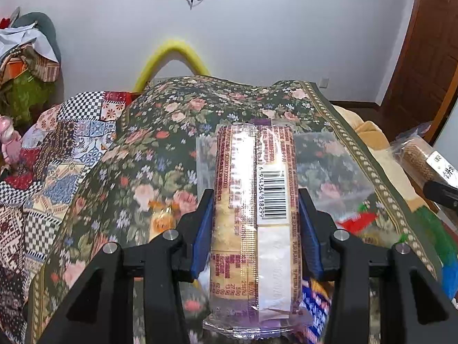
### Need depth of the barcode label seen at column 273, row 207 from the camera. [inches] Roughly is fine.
~4 in

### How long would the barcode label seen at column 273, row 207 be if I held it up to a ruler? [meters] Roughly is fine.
~0.03 m

